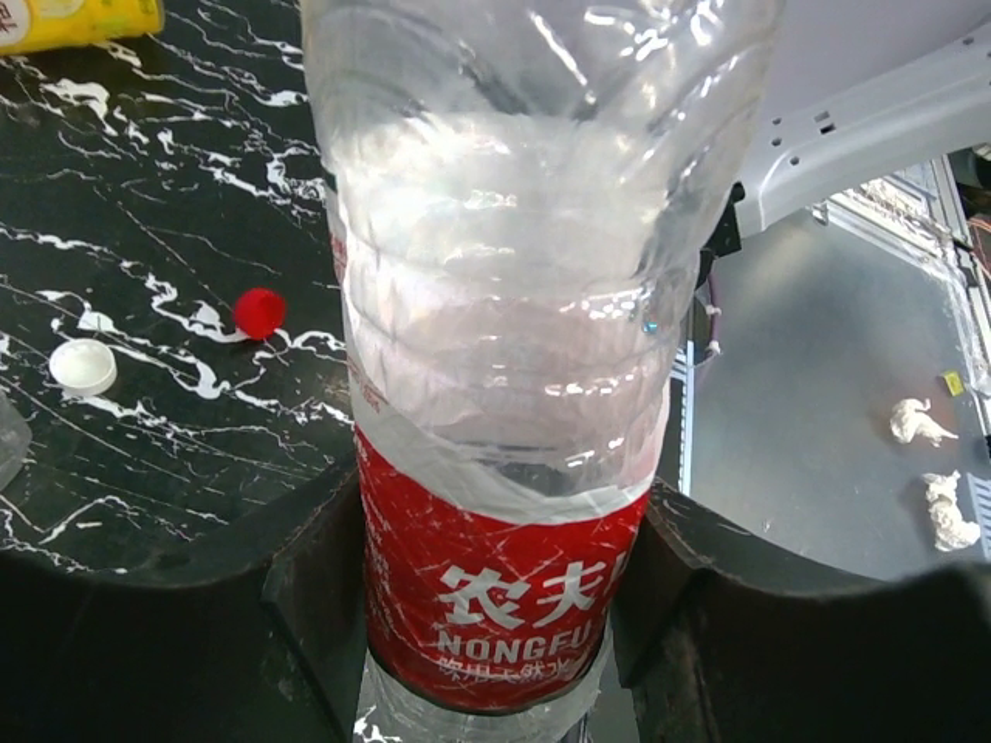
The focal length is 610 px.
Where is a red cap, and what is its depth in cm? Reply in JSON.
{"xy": [259, 310], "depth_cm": 39.5}
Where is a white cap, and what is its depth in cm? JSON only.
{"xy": [81, 364], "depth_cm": 34.0}
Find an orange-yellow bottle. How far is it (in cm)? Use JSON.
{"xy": [33, 34], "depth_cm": 40.5}
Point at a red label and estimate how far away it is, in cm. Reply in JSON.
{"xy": [486, 607], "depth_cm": 8.9}
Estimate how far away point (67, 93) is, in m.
0.42
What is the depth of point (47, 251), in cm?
37.2
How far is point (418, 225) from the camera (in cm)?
7.2
